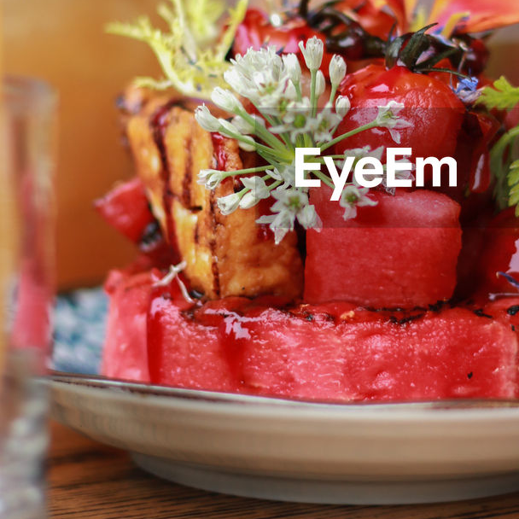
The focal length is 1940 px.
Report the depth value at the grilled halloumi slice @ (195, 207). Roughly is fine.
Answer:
approx. 18 in
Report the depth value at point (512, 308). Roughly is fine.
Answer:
approx. 17 in
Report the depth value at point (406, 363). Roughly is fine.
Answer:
approx. 17 in
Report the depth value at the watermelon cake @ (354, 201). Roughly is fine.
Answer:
approx. 17 in
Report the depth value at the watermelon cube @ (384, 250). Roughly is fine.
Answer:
approx. 17 in
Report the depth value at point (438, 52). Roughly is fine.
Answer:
approx. 18 in
